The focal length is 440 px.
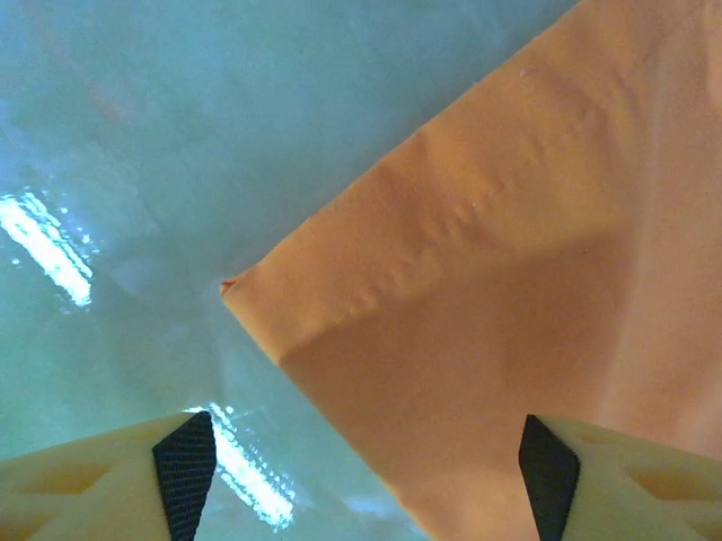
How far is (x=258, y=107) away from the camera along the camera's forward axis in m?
0.088

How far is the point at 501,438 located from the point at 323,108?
0.102m

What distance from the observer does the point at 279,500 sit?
0.115 m

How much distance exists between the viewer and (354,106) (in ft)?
0.303

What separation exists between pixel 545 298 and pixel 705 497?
6.0cm

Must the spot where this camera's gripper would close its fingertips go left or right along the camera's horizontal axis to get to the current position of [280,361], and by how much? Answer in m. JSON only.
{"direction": "left", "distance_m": 0.020}

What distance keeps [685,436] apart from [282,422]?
13.4 centimetres

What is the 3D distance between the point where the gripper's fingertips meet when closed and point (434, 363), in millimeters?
27

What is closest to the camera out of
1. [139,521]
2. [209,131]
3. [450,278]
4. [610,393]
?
[139,521]

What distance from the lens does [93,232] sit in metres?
0.087

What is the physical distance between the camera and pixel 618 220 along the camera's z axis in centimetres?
11.6

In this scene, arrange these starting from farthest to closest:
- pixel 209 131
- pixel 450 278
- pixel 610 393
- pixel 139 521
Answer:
pixel 610 393
pixel 450 278
pixel 209 131
pixel 139 521

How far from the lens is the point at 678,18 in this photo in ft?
0.341

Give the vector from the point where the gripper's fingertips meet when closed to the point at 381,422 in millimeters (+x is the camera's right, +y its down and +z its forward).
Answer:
(4, 10, 20)

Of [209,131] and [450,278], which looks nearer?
[209,131]

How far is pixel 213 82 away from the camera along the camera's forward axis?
8.5 centimetres

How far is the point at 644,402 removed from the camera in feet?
0.452

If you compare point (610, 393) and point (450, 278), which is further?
point (610, 393)

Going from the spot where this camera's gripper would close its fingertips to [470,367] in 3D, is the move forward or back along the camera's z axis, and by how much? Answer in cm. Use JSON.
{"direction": "forward", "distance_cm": 2.2}

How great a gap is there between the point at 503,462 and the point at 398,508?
3.3 cm

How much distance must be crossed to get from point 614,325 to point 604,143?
2.02 inches

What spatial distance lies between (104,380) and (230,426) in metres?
0.030

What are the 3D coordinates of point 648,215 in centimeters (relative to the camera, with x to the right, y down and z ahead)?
(7.7, -1.5, 11.8)

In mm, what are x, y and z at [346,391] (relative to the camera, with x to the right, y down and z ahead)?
(-4, 30, 110)

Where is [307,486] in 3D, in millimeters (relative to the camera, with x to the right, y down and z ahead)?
(-14, 57, 116)

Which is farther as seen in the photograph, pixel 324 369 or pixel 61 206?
pixel 324 369

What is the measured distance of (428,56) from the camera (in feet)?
0.305
